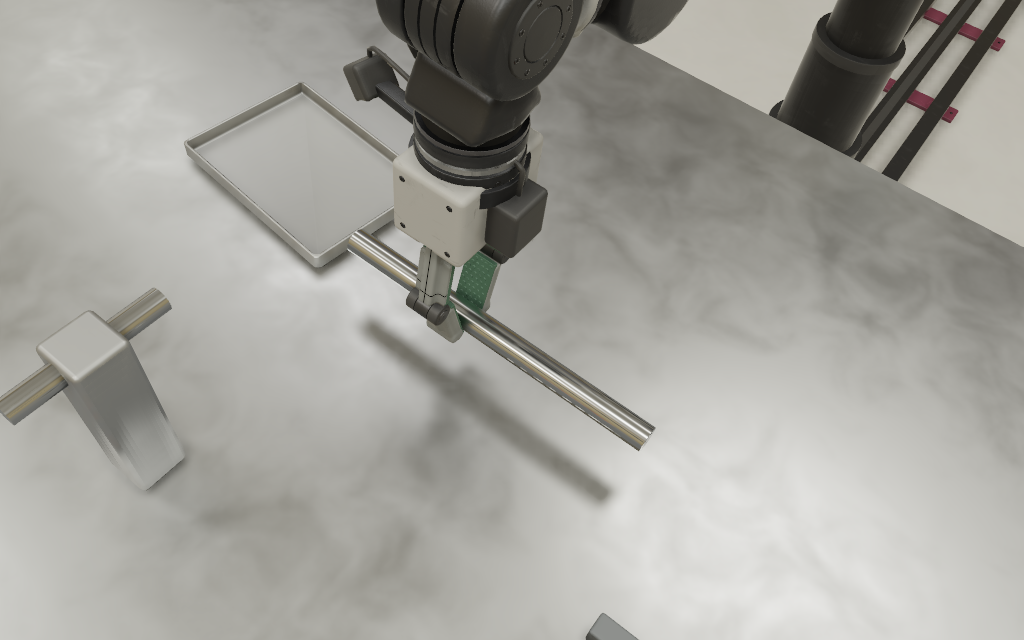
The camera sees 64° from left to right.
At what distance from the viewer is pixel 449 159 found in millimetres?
431

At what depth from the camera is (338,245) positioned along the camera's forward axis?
2.171 feet

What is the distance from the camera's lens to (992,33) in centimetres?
249.0

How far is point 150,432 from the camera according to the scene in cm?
50.7

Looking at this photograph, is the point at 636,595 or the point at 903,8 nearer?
the point at 636,595

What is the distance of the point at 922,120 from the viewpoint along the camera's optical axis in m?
2.209

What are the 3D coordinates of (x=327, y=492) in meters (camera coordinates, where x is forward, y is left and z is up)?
(0.552, 0.124, -0.116)

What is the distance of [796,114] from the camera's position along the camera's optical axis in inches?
46.48

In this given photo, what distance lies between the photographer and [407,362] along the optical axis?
2.030ft

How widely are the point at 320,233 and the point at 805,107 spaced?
78.3cm

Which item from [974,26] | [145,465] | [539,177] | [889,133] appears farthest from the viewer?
[974,26]

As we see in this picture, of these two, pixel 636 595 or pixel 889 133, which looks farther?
pixel 889 133

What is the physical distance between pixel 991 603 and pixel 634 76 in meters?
0.567

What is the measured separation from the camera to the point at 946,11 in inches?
102.87

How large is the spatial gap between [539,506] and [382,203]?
0.985 ft

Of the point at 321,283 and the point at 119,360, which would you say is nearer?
the point at 119,360

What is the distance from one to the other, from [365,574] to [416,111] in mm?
289

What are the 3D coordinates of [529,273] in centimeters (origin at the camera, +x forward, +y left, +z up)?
(68.0, -1.4, 3.9)

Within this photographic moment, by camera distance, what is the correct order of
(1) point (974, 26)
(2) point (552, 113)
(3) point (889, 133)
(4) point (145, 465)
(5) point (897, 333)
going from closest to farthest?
(4) point (145, 465)
(5) point (897, 333)
(2) point (552, 113)
(3) point (889, 133)
(1) point (974, 26)

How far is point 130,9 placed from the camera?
32.90 inches

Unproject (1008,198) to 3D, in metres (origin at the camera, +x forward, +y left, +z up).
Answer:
(2.116, -1.279, 0.313)

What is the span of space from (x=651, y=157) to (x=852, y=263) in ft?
0.672

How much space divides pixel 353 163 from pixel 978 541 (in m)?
0.575
